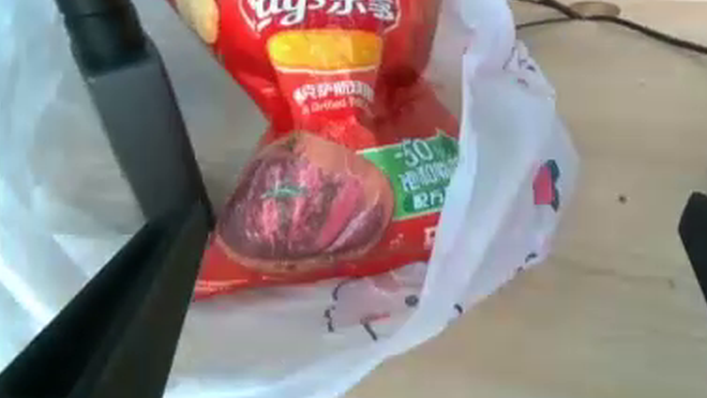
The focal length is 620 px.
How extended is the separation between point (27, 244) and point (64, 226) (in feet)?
0.099

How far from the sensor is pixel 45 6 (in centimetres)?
31.3

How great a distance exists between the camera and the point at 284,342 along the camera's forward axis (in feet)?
0.858

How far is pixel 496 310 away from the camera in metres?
0.278

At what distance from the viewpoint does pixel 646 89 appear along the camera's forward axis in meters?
0.410

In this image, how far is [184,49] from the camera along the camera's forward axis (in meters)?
0.395

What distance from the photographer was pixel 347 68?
0.859ft

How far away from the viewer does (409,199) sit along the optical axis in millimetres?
251

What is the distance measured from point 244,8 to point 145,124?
0.078 m

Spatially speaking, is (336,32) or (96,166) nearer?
(336,32)

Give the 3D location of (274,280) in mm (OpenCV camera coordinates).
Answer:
(-34, 36, 272)

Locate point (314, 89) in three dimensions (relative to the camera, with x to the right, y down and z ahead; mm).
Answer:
(-16, -45, 262)

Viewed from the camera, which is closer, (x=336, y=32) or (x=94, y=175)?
(x=336, y=32)

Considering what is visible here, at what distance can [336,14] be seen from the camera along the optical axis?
0.267 m

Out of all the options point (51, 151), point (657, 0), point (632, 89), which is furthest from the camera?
point (657, 0)

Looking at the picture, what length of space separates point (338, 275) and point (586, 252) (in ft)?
0.414

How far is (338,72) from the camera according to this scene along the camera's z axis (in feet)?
0.857

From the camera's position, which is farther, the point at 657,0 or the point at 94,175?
the point at 657,0

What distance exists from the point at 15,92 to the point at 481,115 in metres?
0.214

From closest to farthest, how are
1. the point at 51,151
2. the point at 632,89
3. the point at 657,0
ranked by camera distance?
the point at 51,151
the point at 632,89
the point at 657,0

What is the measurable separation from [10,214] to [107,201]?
0.057 metres

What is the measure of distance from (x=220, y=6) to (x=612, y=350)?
8.98 inches

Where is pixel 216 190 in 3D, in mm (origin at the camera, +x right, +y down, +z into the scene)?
(-82, -5, 378)
